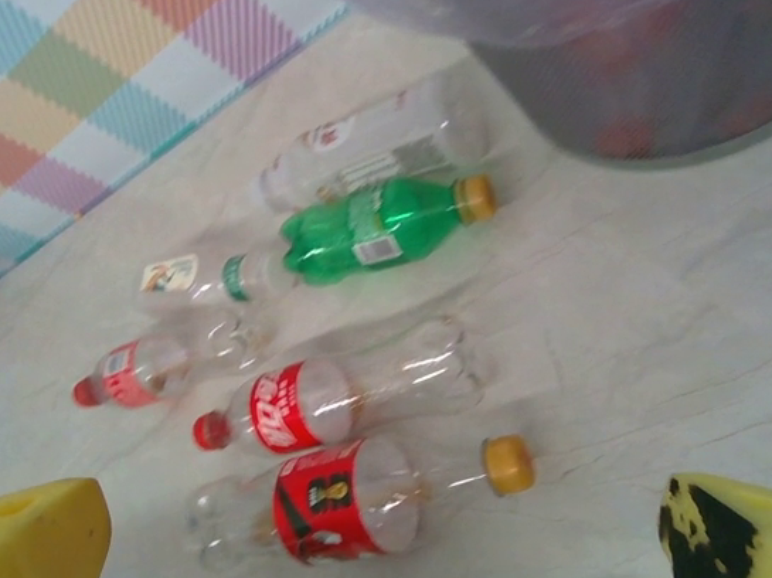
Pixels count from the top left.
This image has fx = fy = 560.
Of the red-capped bottle near (337,395) and the white-labelled bottle near (201,276), the object located closer to the end-effector's fingertips is the red-capped bottle.
To reach the yellow-capped bottle near (352,499), the small red-labelled bottle near (140,369) would have to move horizontally in the image, toward the right.
Looking at the image, the small red-labelled bottle near (140,369) is positioned relative to the green bottle near (371,223) in this vertical direction: down.
The small red-labelled bottle near (140,369), when compared with the green bottle near (371,223) in the photo, sits on the left.
Pushing the white-labelled bottle near (201,276) to the yellow-capped bottle near (352,499) moves it, in depth from the camera, closer
Distance to the camera of the yellow-capped bottle near (352,499), compared with the small red-labelled bottle near (140,369): closer.
Sliding the yellow-capped bottle near (352,499) over to the red-capped bottle near (337,395) would move it in the image in this vertical direction: up.
